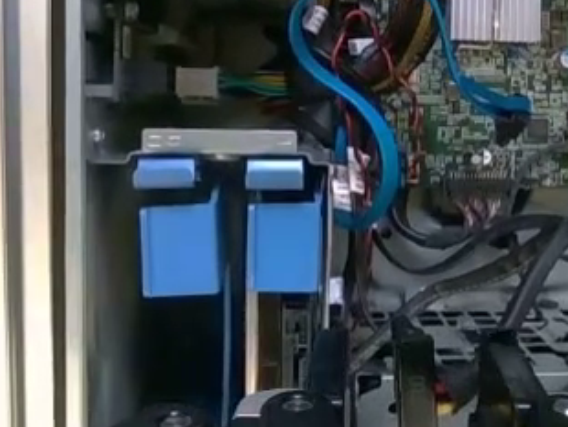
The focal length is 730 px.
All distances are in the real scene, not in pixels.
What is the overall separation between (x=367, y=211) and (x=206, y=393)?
118 mm

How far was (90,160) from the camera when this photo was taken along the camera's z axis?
208mm

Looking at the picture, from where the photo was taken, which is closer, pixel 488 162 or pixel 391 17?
pixel 391 17

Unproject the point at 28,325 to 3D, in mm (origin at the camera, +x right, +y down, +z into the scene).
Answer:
(-123, 53, 373)

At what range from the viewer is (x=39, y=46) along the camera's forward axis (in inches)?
13.97

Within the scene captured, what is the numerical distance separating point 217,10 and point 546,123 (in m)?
0.17

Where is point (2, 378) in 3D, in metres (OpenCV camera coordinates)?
(-0.135, 0.079, 0.376)

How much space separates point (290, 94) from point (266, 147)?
8.3 centimetres

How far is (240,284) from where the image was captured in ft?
0.75

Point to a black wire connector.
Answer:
[413, 383]

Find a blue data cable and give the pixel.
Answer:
[378,134]

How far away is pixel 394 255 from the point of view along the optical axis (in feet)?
1.19

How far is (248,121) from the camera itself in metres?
0.29

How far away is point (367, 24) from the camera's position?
30.0 cm

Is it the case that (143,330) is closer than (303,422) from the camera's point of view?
No

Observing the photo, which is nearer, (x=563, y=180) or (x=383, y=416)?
(x=383, y=416)

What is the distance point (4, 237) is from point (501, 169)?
0.24 m

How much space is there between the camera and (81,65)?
7.63 inches

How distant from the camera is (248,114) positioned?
0.29 metres
